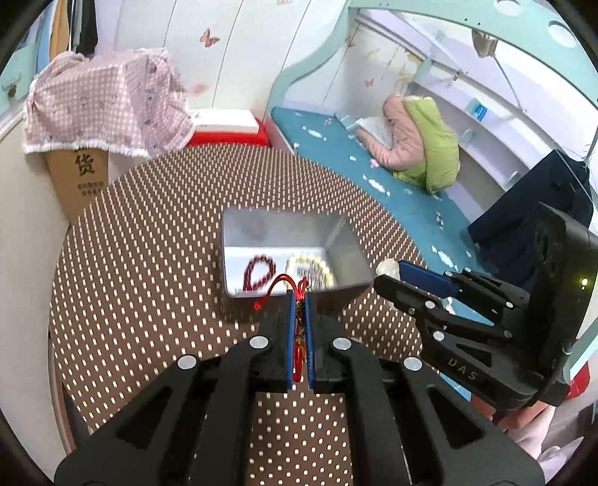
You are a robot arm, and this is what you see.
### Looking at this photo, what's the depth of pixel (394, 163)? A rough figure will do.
around 1.24 m

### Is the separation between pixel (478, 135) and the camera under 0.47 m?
nope

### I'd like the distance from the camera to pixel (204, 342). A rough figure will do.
around 0.19 m

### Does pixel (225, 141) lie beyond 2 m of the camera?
nope

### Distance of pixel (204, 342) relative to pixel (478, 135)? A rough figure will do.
around 1.82 m

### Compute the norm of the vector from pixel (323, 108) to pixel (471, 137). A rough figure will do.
around 1.14 m

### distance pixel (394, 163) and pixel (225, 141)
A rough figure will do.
around 1.00 m

